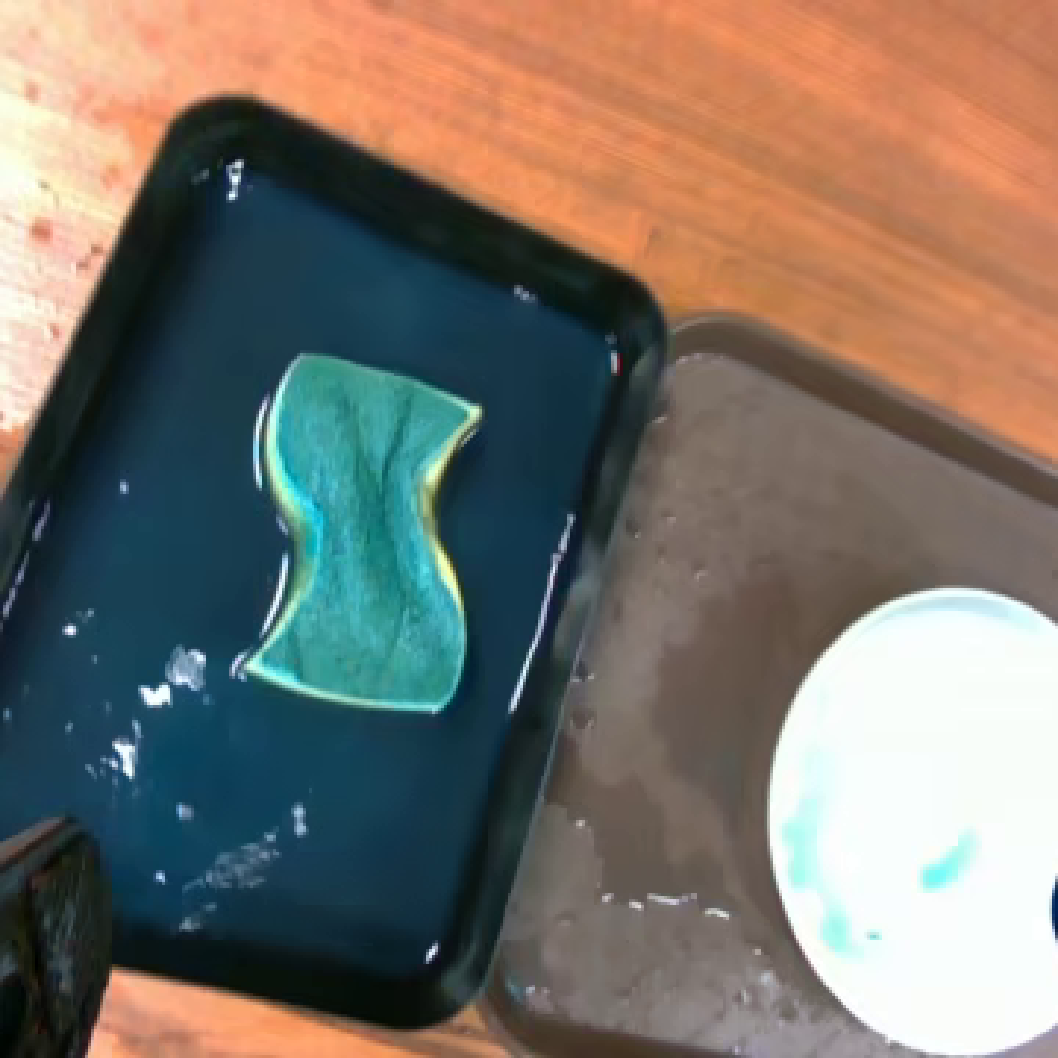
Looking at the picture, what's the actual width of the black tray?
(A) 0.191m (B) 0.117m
A
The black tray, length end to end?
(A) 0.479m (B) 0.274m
B
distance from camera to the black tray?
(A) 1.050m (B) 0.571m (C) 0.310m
C
